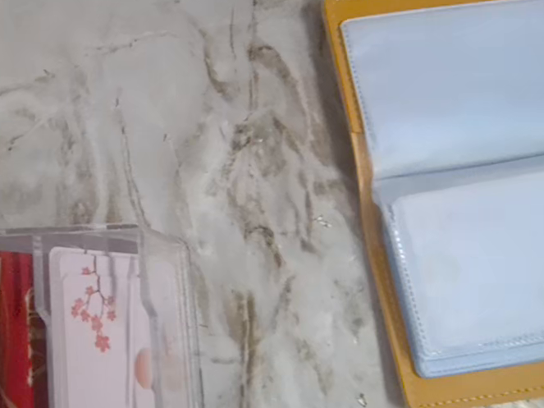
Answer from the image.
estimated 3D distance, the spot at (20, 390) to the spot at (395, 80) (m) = 0.178
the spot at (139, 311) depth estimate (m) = 0.185
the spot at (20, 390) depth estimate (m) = 0.156
